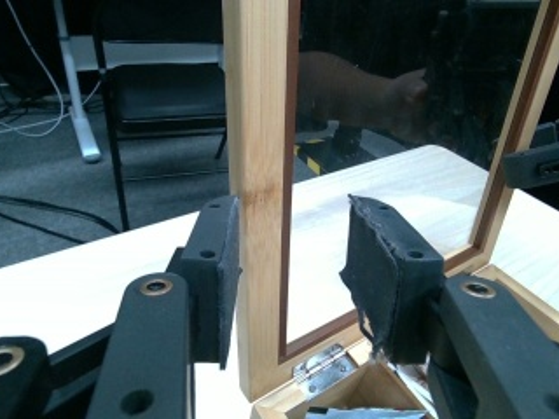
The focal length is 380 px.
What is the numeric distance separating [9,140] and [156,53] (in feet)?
2.622

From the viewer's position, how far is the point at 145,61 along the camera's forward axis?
1387 millimetres

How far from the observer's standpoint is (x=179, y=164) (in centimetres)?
162.5

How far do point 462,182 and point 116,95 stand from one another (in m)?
1.120

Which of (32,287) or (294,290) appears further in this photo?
(32,287)

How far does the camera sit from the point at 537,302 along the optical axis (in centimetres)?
28.9

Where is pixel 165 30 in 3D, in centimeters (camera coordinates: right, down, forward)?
(-30.4, -47.4, 98.9)

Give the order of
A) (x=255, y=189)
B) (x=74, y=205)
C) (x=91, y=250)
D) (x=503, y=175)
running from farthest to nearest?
(x=74, y=205) → (x=91, y=250) → (x=503, y=175) → (x=255, y=189)

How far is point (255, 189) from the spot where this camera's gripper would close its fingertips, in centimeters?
4.2

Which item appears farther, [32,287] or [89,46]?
[89,46]

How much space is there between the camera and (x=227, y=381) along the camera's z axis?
11.08 inches

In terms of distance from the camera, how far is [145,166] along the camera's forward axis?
5.197 feet

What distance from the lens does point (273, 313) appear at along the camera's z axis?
18.7cm

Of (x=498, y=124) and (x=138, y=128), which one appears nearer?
(x=498, y=124)

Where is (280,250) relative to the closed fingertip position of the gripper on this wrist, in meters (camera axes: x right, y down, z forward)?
(-0.005, 0.011, 0.060)

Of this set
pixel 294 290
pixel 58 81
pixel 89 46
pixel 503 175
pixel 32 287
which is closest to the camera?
pixel 294 290

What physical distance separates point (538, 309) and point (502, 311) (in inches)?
10.74

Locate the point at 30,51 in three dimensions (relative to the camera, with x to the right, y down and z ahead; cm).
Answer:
(-114.9, -73.0, 169.0)

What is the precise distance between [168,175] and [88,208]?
1.116 ft

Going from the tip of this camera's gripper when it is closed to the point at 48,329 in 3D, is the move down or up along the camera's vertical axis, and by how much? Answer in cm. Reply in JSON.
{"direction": "down", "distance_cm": 8.7}

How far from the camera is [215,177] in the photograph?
1.601m

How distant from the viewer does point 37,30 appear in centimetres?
164.0

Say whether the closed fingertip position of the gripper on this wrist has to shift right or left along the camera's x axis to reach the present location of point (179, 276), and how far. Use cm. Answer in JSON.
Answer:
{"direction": "left", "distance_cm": 2.4}

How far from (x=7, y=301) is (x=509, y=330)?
0.362 m

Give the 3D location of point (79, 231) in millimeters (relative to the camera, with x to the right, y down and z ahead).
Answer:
(-674, 74, 1246)

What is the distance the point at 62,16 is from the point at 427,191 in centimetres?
173.1

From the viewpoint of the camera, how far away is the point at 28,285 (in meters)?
0.319
